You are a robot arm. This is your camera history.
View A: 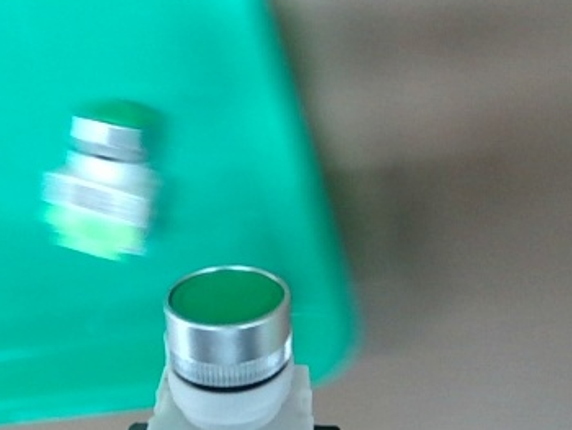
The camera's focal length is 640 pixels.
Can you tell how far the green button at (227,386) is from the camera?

I'd estimate 13.4 cm.

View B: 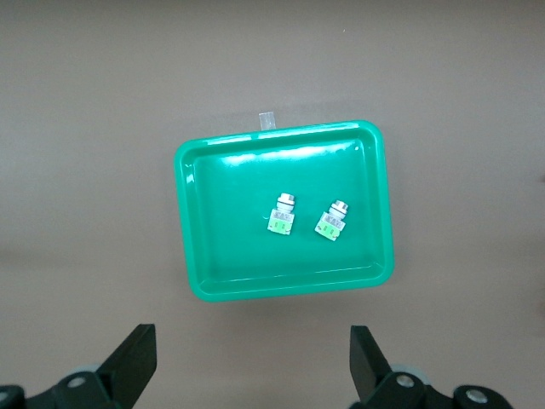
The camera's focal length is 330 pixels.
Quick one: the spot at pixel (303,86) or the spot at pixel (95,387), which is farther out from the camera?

I'd go with the spot at pixel (303,86).

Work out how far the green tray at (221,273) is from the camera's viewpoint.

Its depth is about 56.0 cm.

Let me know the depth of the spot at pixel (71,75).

Somewhere near 55.1 cm.

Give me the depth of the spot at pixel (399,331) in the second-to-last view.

Depth: 29.7 cm.

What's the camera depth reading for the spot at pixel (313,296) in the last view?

It's 55.9 cm away.

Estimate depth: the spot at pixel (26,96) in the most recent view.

I'd say 55.7 cm.

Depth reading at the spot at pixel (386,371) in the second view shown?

About 11.4 cm.

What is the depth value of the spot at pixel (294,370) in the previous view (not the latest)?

Close to 16.3 cm.

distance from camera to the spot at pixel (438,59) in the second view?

52.6 cm from the camera.

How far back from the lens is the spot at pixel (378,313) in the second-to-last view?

Its depth is about 29.5 cm.

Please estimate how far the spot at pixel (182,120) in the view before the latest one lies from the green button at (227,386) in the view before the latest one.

Somewhere around 15.9 cm.

